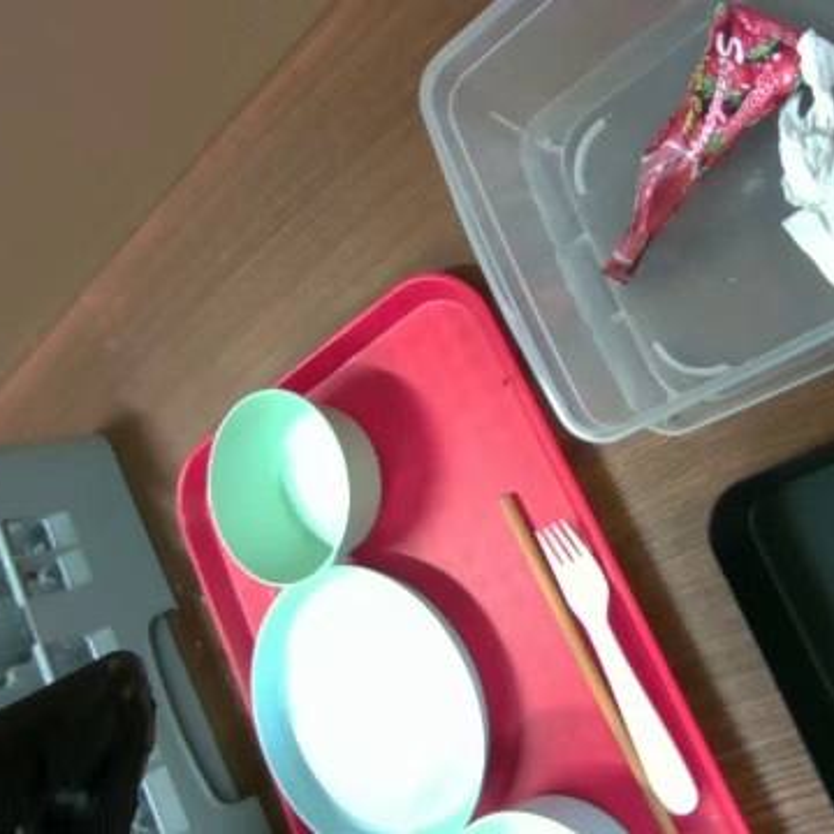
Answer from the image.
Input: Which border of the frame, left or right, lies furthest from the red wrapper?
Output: Left.
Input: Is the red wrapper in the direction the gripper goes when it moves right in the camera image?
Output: Yes.
